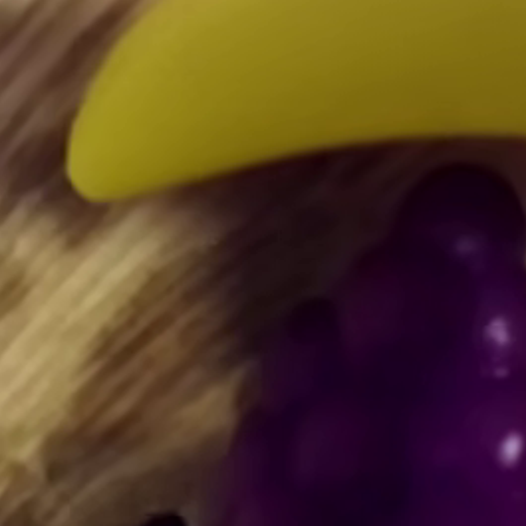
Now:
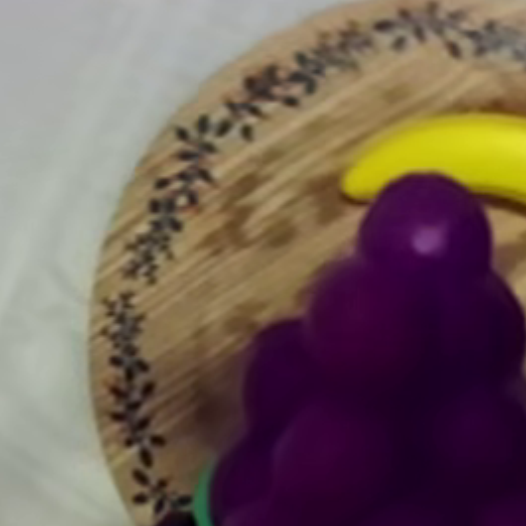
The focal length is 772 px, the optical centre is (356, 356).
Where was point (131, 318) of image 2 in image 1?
out of view
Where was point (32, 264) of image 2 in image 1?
out of view
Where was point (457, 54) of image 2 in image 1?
out of view
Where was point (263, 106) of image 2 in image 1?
out of view
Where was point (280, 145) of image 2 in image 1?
out of view
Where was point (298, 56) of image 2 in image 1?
out of view
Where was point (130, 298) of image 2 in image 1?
out of view
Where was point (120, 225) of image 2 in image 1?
out of view
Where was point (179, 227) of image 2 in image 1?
out of view
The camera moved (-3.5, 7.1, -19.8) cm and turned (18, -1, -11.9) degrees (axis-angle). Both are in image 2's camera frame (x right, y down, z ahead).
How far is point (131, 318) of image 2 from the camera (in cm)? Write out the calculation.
Same point in image 1: out of view, so can't triangulate
Estimated depth ≈ 34.5 cm
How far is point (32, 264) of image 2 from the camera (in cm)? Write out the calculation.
Same point in image 1: out of view, so can't triangulate
Estimated depth ≈ 36.1 cm
